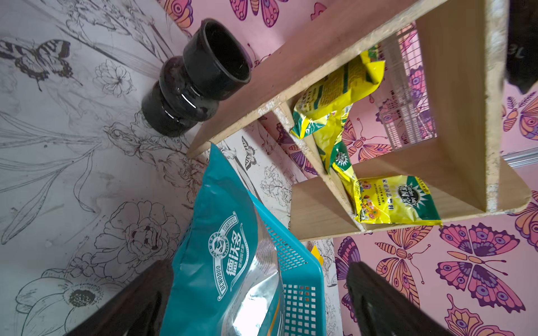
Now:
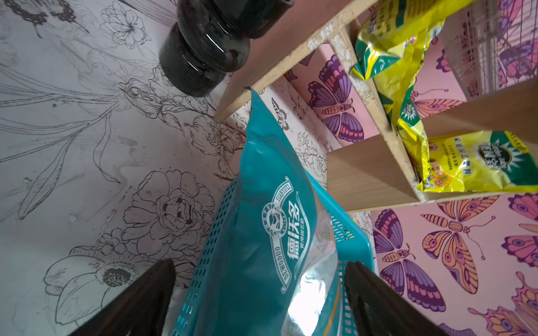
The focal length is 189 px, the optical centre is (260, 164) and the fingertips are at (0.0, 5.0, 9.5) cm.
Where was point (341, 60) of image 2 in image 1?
[283, 123]
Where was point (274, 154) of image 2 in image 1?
[226, 194]
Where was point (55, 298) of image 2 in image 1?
[24, 316]
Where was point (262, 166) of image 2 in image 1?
[214, 203]
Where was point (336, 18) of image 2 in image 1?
[276, 98]
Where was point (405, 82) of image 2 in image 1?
[333, 140]
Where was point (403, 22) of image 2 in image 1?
[317, 107]
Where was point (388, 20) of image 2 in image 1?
[310, 103]
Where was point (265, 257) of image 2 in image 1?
[206, 273]
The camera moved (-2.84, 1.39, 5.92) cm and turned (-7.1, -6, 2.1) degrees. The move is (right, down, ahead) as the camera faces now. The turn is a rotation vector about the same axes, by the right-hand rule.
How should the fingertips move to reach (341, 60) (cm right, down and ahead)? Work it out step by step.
Same point in image 1: (283, 123)
Lens distortion: small
Corrected for the turn = (283, 123) rotated by (7.1, 6, -2.1) degrees = (303, 95)
Shift in x = 303 − 341 = -38 px
Pixels from centre = 303 − 260 = 43 px
Depth = (focal length × move right − pixels from centre × move ahead) / shift = (189 × (-2.84) − 43 × 5.92) / (-38) = (-536.76 − 254.56) / (-38) = -791.32 / (-38) = 20.8 cm
Right of the camera ≈ 9.0 cm
Down from the camera ≈ -10.8 cm
From the fingertips = (right, down, depth) − fingertips = (9.0, -10.8, 20.8) − (0.0, 5.0, 9.5) = (9.0, -15.8, 11.3) cm
Between the fingers? no
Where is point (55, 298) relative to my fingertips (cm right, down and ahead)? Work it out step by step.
Same point in image 1: (24, 316)
Lens distortion: small, but non-square pixels can throw off triangulation
Estimated depth ≈ 15.3 cm
Right of the camera ≈ -16.6 cm
Down from the camera ≈ 10.2 cm
From the fingertips = (right, down, depth) − fingertips = (-16.6, 10.2, 15.3) − (0.0, 5.0, 9.5) = (-16.6, 5.2, 5.8) cm
Between the fingers? no
